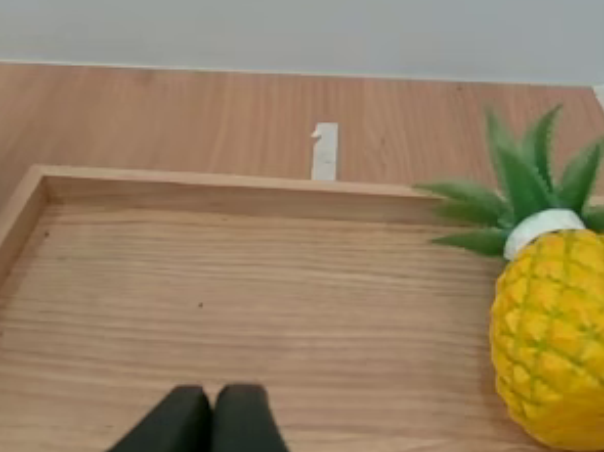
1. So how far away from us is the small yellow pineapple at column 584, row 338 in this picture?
Around 22.4cm
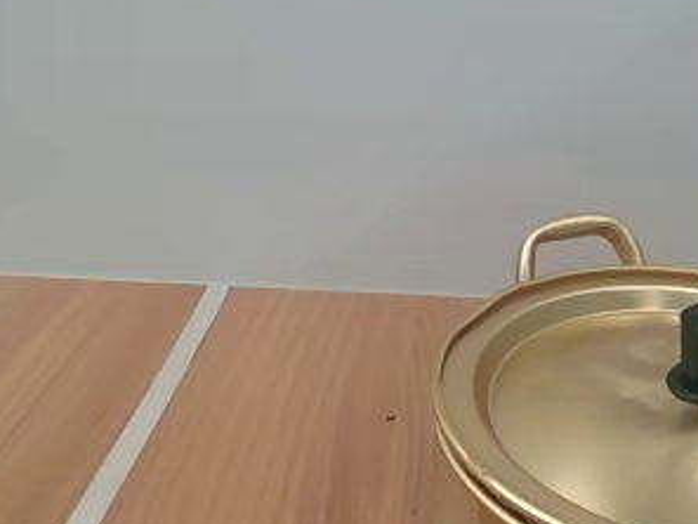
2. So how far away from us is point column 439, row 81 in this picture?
Around 45.0cm
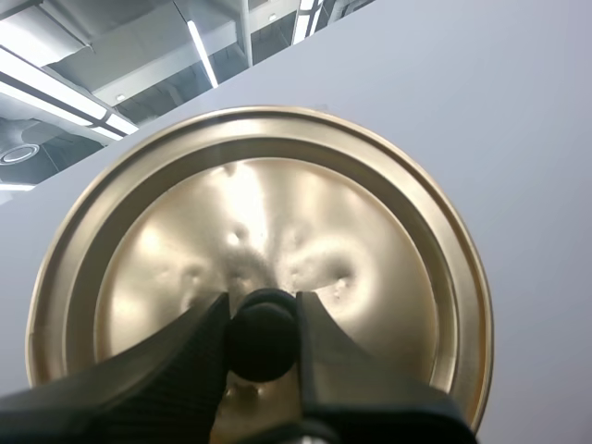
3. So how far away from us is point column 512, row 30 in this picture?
Around 43.6cm
